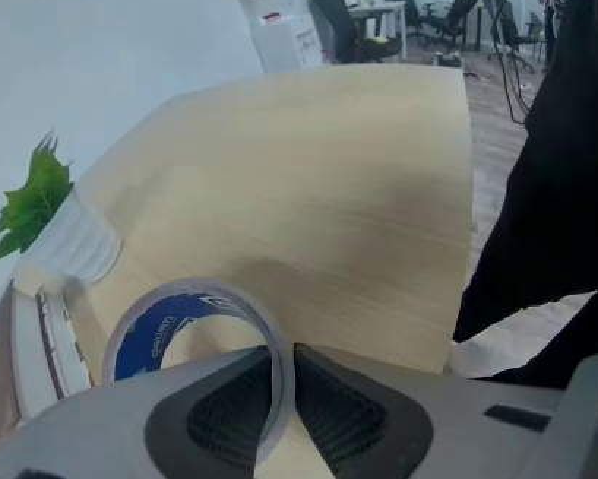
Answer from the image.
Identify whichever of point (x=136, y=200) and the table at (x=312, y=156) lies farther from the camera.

point (x=136, y=200)

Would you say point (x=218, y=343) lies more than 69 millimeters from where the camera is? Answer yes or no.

yes

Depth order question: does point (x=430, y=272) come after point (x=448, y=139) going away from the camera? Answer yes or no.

no

